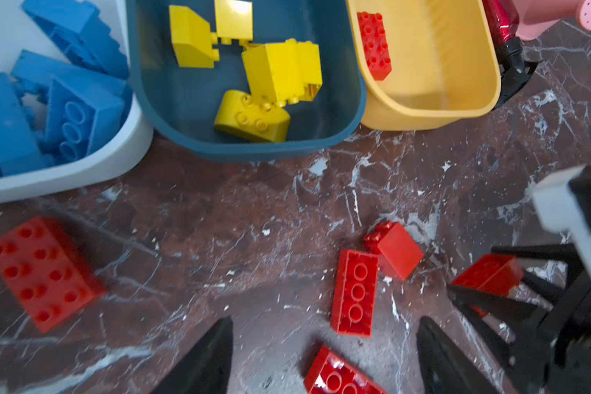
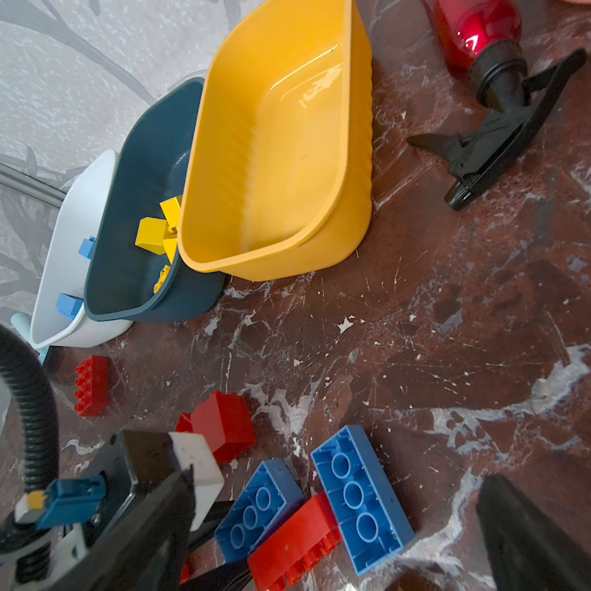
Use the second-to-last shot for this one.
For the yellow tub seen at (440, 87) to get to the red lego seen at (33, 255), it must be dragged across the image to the left.
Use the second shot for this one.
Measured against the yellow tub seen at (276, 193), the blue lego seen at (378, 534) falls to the right in the image.
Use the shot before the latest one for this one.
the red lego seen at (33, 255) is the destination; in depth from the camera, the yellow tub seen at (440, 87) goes closer
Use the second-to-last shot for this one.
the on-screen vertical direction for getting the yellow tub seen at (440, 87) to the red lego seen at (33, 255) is down
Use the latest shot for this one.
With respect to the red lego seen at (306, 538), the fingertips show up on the right side of the frame.
